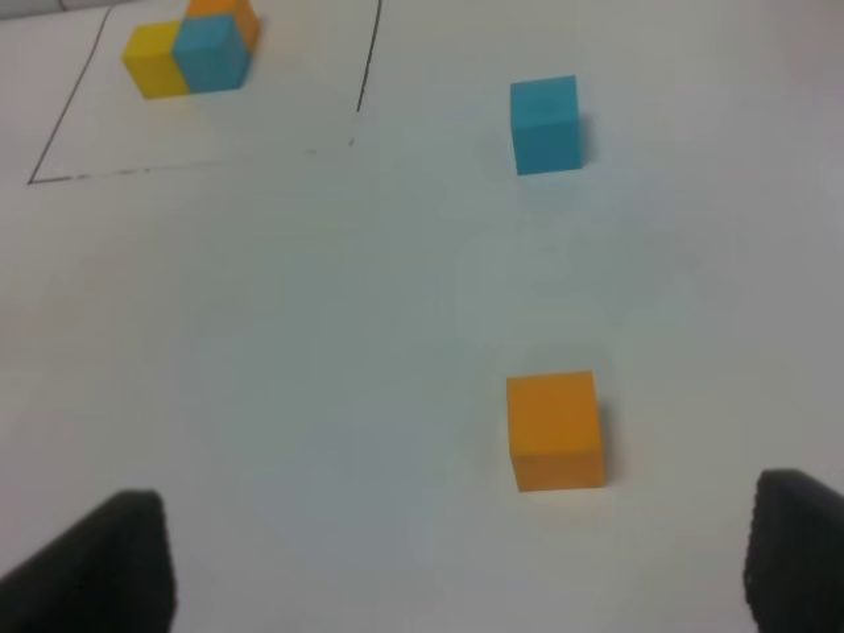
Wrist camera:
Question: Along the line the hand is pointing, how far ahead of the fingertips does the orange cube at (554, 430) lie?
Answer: 0.209 m

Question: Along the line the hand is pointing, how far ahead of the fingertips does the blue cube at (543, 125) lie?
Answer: 0.379 m

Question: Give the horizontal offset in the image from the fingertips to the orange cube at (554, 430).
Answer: 0.056 m right

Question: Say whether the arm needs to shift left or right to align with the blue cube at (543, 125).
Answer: right

